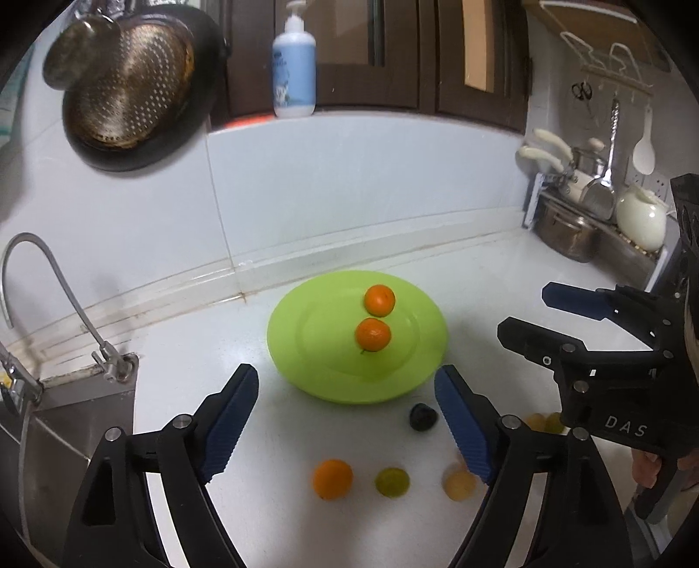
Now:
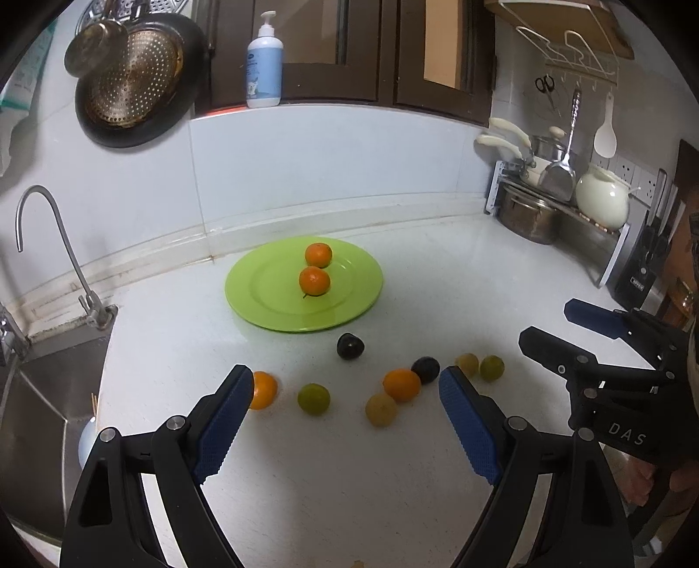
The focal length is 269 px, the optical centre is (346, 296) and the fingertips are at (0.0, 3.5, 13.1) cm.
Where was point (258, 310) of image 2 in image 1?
[309, 372]
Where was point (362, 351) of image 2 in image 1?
[437, 421]
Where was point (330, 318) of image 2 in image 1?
[397, 384]
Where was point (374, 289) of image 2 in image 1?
[440, 341]
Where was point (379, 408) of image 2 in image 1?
[463, 487]
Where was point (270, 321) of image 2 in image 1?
[326, 388]
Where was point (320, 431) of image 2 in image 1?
[396, 508]
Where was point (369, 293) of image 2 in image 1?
[435, 348]
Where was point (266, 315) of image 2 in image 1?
[320, 379]
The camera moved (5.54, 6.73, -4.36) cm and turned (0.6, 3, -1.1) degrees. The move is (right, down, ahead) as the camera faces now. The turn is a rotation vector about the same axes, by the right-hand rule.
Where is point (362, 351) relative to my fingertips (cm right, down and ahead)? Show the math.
Match in image 1: (437, 421)
Lens distortion: too large to triangulate
Estimated depth ~ 27.7 cm
Right of the camera = (x - centre x) * depth / focal length = (362 - 346) * 27.7 / 269 = 1.6 cm
Down from the camera = (y - centre y) * depth / focal length = (351 - 296) * 27.7 / 269 = 5.7 cm
Offset = (right, down, depth) - fingertips = (1.6, 5.7, 27.7) - (0.0, 3.5, 13.1) = (1.6, 2.2, 14.6) cm
Between the fingers? no
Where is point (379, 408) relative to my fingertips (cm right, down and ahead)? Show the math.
Match in image 1: (463, 487)
Lens distortion: too large to triangulate
Estimated depth ~ 21.2 cm
Right of the camera ~ 2.8 cm
Down from the camera ~ 9.5 cm
Offset = (right, down, depth) - fingertips = (2.8, 9.5, 21.2) - (0.0, 3.5, 13.1) = (2.8, 6.0, 8.1) cm
Between the fingers? no
